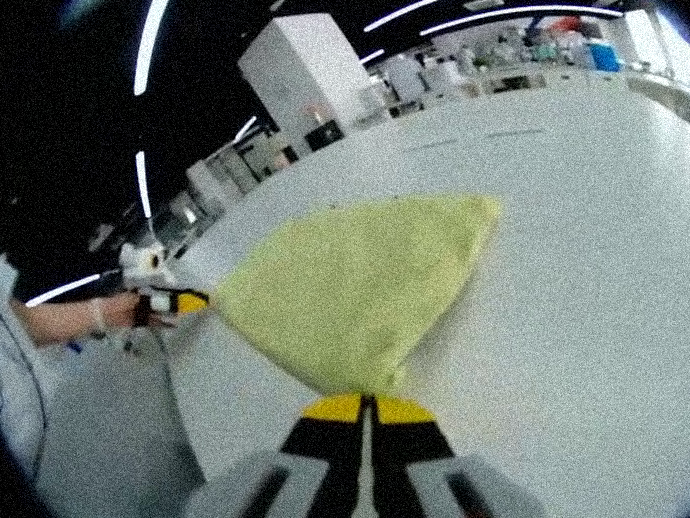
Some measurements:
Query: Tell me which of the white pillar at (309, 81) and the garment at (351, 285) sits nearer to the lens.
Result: The garment
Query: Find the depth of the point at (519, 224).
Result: 16.7 cm
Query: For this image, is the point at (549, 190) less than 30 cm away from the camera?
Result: Yes
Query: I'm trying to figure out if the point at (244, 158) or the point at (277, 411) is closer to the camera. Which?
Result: The point at (277, 411)
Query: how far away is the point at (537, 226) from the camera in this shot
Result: 15.4 cm
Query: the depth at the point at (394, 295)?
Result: 16.6 cm
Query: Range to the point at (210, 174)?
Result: 536.2 cm
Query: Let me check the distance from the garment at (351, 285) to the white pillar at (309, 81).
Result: 299.3 cm
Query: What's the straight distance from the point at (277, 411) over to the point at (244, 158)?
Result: 680.4 cm
